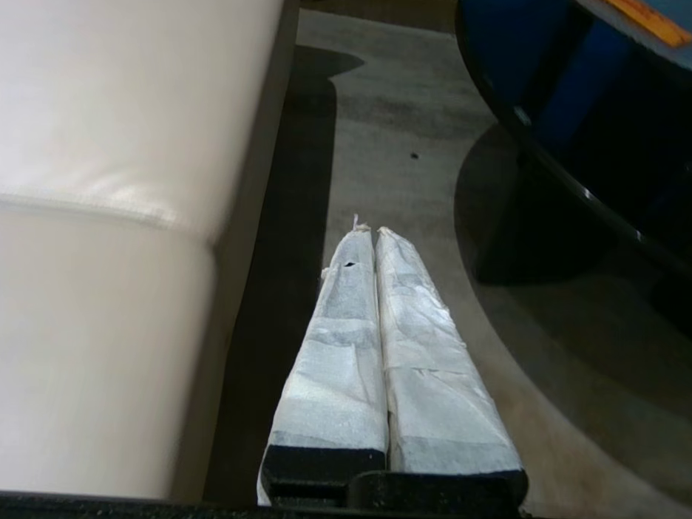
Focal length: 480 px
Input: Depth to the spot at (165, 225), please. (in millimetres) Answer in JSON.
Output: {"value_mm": 374}
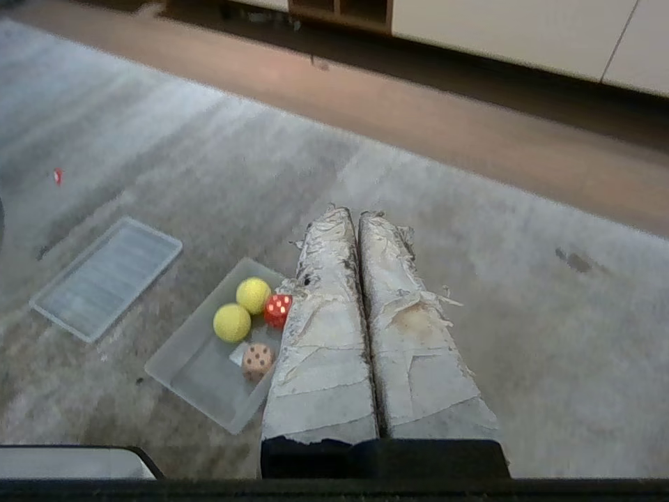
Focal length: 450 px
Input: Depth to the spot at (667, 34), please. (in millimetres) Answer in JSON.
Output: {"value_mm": 1034}
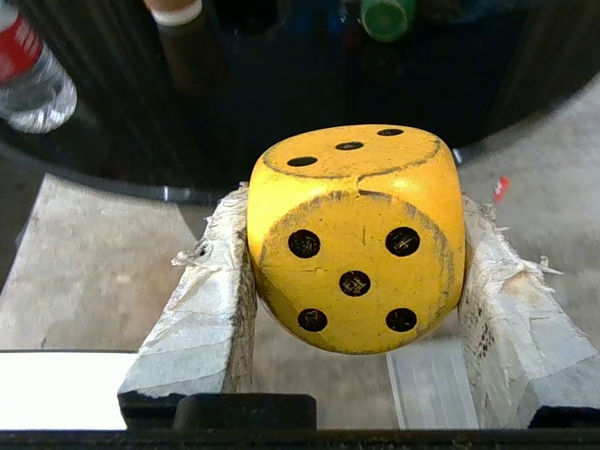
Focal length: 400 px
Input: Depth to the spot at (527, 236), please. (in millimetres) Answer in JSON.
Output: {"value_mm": 757}
